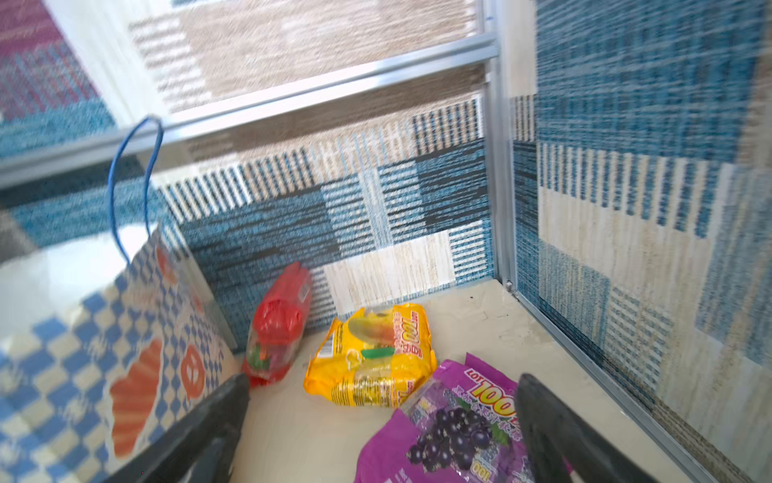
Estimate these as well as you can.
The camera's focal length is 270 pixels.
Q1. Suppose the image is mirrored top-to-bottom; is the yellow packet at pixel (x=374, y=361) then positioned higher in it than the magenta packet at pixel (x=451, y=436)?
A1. no

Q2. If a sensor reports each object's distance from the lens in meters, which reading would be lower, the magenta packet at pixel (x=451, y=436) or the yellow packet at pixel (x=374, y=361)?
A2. the magenta packet

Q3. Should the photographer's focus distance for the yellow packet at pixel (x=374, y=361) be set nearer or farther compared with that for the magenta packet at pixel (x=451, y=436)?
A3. farther

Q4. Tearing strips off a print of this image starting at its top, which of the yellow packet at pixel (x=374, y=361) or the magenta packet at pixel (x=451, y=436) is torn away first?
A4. the yellow packet

